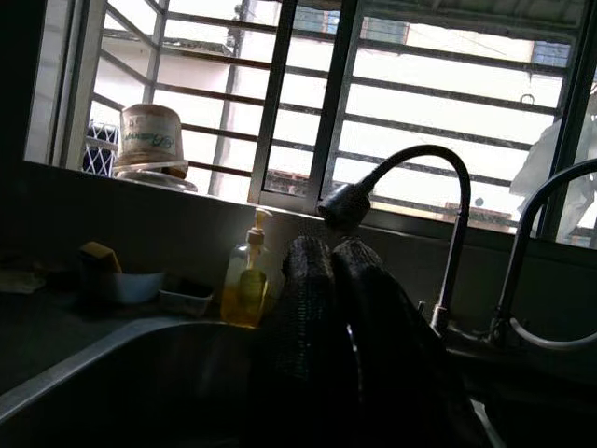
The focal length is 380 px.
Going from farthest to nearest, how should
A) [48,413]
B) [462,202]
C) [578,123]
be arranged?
[578,123] > [462,202] > [48,413]

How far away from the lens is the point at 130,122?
0.883 m

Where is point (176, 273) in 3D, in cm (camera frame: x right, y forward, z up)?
(-21.0, 65.9, -9.4)

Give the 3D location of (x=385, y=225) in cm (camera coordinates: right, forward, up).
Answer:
(16.1, 69.0, -1.0)

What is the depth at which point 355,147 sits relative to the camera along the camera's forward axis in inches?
28.85

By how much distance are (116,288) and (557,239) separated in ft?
2.426

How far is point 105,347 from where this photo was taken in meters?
0.431

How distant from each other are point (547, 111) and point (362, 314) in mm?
816

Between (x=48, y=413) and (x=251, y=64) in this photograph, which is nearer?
(x=48, y=413)

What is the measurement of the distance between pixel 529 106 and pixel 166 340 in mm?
757

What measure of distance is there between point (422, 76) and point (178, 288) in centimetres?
60.1

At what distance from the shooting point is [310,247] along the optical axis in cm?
9.4

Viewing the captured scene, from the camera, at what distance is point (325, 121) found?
0.710 m

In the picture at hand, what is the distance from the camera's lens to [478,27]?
28.71 inches

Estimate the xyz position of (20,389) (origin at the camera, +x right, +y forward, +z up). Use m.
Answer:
(-0.240, 0.329, -0.147)

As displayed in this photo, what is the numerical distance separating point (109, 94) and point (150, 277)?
51.8cm

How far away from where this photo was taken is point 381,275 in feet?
0.257

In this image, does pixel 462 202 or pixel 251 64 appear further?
pixel 251 64

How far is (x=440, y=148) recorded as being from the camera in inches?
18.90

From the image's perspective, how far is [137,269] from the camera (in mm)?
665

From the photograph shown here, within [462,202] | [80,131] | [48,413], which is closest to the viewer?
[48,413]

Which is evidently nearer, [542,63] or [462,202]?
[462,202]

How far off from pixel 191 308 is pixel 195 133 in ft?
1.540
